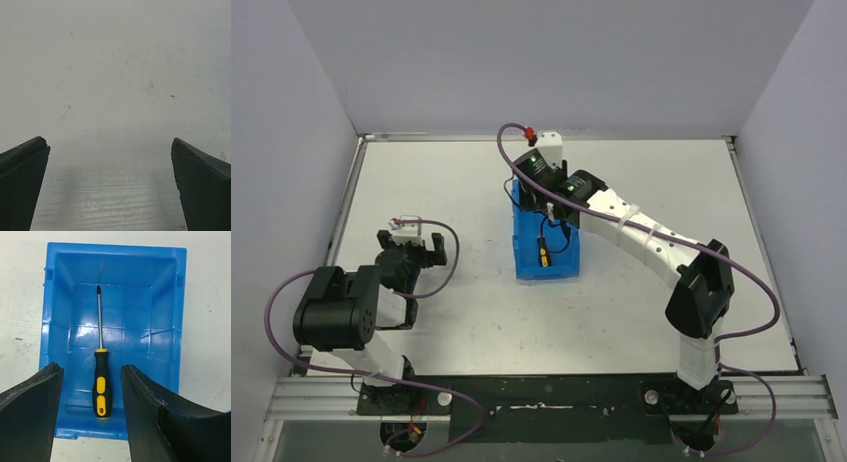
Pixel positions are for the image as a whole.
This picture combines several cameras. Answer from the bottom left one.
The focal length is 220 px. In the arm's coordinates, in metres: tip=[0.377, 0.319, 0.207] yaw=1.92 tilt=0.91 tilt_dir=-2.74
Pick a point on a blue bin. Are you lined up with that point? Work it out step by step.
Blue bin: at (49, 321)
Where the gripper would land if lowered straight down: (99, 357)
Gap right in the image ≈ -0.052 m
Gap up in the image ≈ 0.042 m
Image right, in the arm's axes = (cos(yaw), sin(yaw)) = (cos(1.92), sin(1.92)) = (-0.342, 0.940)
Image up, in the arm's axes = (-sin(yaw), cos(yaw)) = (-0.940, -0.342)
Move = gap right × image right + gap up × image up = -0.052 × (-0.342, 0.940) + 0.042 × (-0.940, -0.342) = (-0.022, -0.063) m
New position = tip + move = (0.377, 0.319) + (-0.022, -0.063) = (0.355, 0.256) m
Length of the move = √((-0.022)² + (-0.063)²) = 0.067 m
Lined up (within 0.02 m)? 0.067 ≥ 0.02, so no
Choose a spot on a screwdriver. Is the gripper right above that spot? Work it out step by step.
Screwdriver: at (101, 353)
Where the gripper would land if lowered straight down: (99, 357)
Gap right in the image ≈ 0.003 m
Gap up in the image ≈ 0.005 m
Image right, in the arm's axes = (cos(yaw), sin(yaw)) = (cos(1.92), sin(1.92)) = (-0.342, 0.940)
Image up, in the arm's axes = (-sin(yaw), cos(yaw)) = (-0.940, -0.342)
Move = gap right × image right + gap up × image up = 0.003 × (-0.342, 0.940) + 0.005 × (-0.940, -0.342) = (-0.006, 0.001) m
New position = tip + move = (0.377, 0.319) + (-0.006, 0.001) = (0.371, 0.320) m
Length of the move = √((-0.006)² + 0.001²) = 0.006 m
Lined up (within 0.02 m)? 0.006 < 0.02, so yes
